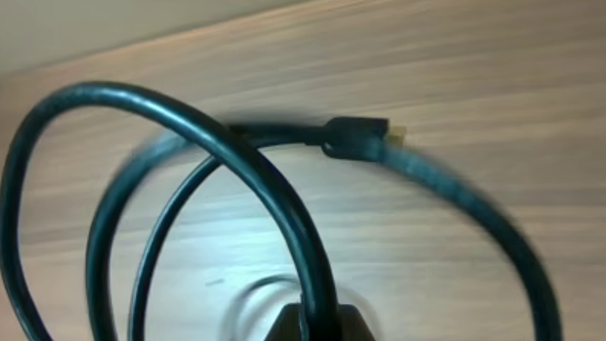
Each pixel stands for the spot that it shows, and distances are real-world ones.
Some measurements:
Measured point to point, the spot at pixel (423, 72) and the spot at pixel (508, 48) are 7 cm apart.
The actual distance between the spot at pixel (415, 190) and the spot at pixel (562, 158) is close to 11 cm.
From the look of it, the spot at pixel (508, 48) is 40 cm from the camera.
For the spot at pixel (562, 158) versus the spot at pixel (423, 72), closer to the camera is the spot at pixel (562, 158).
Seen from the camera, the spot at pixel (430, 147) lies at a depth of 41 cm.
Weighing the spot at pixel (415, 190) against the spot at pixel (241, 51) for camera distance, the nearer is the spot at pixel (415, 190).
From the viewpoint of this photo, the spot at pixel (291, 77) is 50 cm away.
